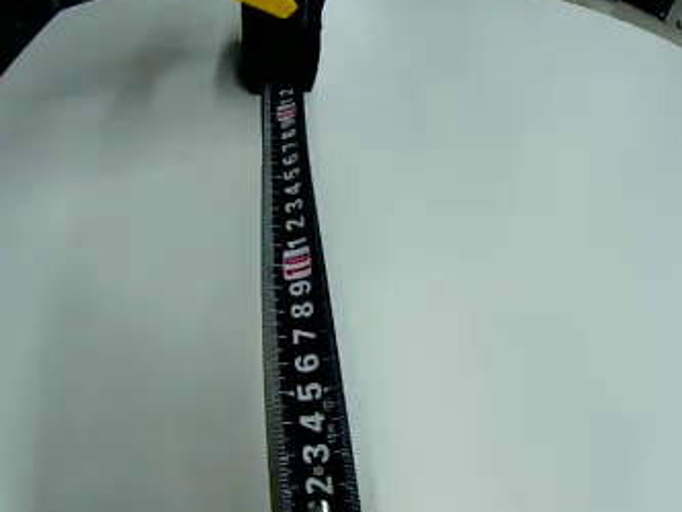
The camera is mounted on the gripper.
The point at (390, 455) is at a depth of 13.4 cm.
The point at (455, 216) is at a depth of 19.7 cm.
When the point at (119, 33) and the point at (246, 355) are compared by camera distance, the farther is the point at (119, 33).
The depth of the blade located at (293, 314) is 15.0 cm.
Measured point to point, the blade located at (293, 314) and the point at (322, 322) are 1.1 cm apart.
